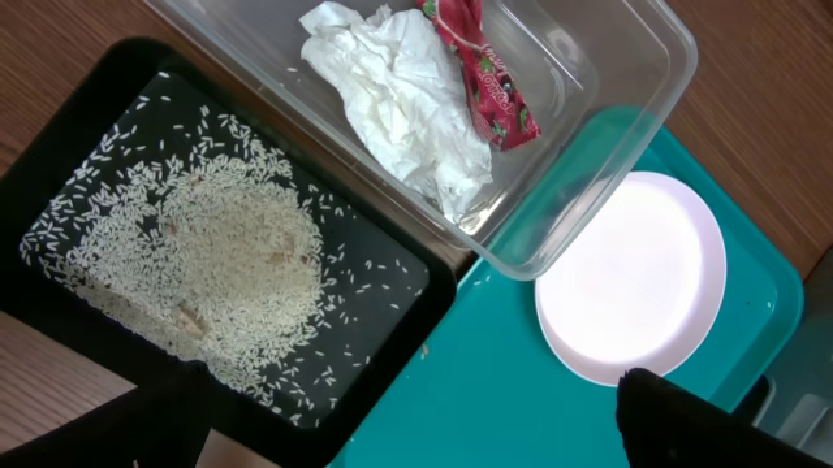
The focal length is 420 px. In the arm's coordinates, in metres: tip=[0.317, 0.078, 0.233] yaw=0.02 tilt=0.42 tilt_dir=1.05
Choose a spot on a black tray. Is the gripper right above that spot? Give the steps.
Black tray: pixel (389, 281)
Spot straight below the gripper: (348, 248)
Error right in the image ~ 0.032 m
Error up in the image ~ -0.027 m
Image right, in the arm's axes = (cos(yaw), sin(yaw)) = (cos(0.02), sin(0.02)) = (1.000, 0.020)
Image up, in the arm's axes = (-sin(yaw), cos(yaw)) = (-0.020, 1.000)
Move = error right * image right + error up * image up = 0.032 * (1.000, 0.020) + (-0.027) * (-0.020, 1.000) = (0.033, -0.026) m
Target = tip + move = (0.317, 0.078) + (0.033, -0.026) = (0.350, 0.052) m
Length of the move = sqrt(0.033**2 + (-0.026)**2) = 0.042 m
Lined up (within 0.02 m)? 0.042 >= 0.02, so no
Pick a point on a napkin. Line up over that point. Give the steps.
Napkin: pixel (389, 90)
Spot straight below the gripper: (348, 248)
Error right in the image ~ 0.027 m
Error up in the image ~ 0.113 m
Image right, in the arm's axes = (cos(yaw), sin(yaw)) = (cos(0.02), sin(0.02)) = (1.000, 0.020)
Image up, in the arm's axes = (-sin(yaw), cos(yaw)) = (-0.020, 1.000)
Move = error right * image right + error up * image up = 0.027 * (1.000, 0.020) + 0.113 * (-0.020, 1.000) = (0.025, 0.114) m
Target = tip + move = (0.317, 0.078) + (0.025, 0.114) = (0.342, 0.192) m
Length of the move = sqrt(0.025**2 + 0.114**2) = 0.117 m
Lined up already (within 0.02 m)? 0.117 >= 0.02, so no
